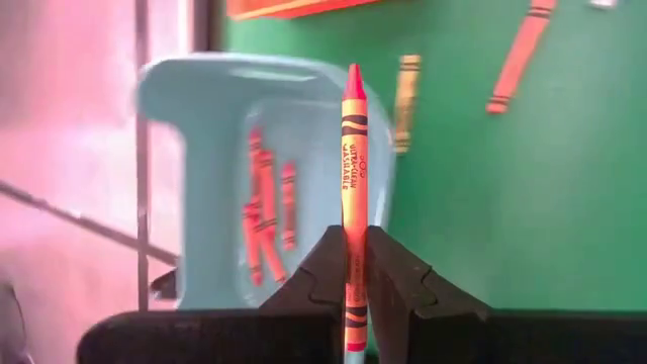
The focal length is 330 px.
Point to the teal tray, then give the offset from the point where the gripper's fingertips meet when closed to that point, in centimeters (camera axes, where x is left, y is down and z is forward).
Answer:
(218, 182), offset (11.4, -2.1, 20.7)

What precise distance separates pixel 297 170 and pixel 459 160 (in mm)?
146

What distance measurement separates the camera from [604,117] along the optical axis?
0.223 metres

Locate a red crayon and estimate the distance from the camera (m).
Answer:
[352, 173], 0.098 m

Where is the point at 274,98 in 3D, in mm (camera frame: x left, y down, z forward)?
(48, -80, 303)

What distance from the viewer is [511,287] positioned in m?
0.269

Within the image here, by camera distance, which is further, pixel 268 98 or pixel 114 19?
pixel 114 19

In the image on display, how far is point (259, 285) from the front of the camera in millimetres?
356

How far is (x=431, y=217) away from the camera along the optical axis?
28.1 cm

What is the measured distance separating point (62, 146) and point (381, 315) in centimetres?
227.0

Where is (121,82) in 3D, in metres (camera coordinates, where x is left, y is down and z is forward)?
(0.961, -0.482, 1.525)

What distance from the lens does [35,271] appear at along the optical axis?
2.157 m

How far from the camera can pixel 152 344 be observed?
0.116 feet

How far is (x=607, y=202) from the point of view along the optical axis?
23.2cm

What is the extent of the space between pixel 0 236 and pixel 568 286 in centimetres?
313.4

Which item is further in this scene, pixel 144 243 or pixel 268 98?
pixel 144 243

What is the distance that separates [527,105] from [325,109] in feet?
0.522

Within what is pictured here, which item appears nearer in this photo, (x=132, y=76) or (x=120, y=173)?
(x=132, y=76)

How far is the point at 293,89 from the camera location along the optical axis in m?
0.277
